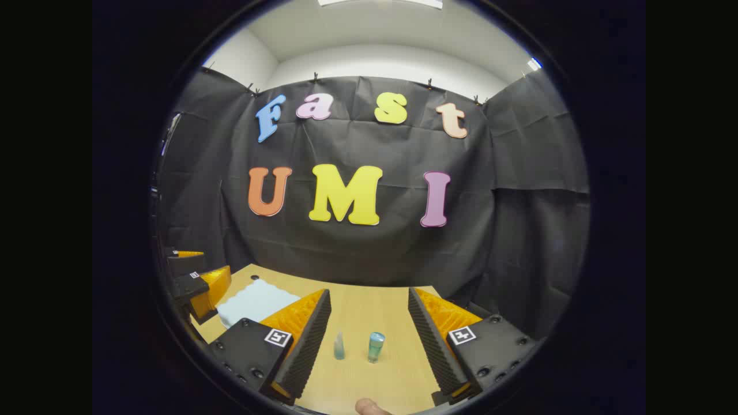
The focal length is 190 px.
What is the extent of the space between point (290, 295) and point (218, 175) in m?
1.046

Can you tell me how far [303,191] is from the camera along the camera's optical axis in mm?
879

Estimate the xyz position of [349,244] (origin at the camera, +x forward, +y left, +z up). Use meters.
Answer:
(0.860, 0.097, -0.187)

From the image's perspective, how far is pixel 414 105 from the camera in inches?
34.25

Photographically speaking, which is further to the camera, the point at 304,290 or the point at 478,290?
the point at 478,290

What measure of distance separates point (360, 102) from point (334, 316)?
1190mm

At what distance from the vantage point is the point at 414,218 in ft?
2.840

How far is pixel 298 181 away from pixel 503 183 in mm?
1211

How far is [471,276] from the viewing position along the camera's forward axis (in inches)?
37.07

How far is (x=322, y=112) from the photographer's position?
866 mm

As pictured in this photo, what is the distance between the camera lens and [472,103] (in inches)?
36.17

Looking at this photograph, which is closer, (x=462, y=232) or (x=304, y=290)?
(x=304, y=290)

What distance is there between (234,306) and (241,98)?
1587 millimetres

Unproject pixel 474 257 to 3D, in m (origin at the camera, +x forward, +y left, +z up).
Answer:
(0.926, -0.636, -0.324)

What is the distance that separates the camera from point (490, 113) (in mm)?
915

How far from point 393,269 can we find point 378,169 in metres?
0.583

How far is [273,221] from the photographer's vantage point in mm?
910

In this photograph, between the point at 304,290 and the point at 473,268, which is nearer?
the point at 304,290

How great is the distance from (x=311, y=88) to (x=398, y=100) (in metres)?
0.580

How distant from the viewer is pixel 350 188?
0.852m

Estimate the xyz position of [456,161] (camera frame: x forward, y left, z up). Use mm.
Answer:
(888, -485, 309)
